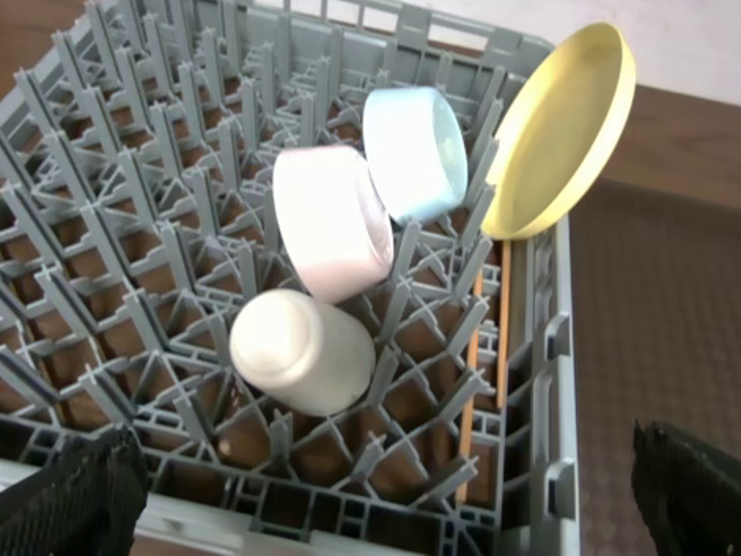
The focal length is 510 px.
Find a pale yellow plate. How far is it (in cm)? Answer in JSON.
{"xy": [564, 120], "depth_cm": 43.1}
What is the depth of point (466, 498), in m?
0.354
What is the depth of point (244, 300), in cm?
38.5
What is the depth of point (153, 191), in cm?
44.5
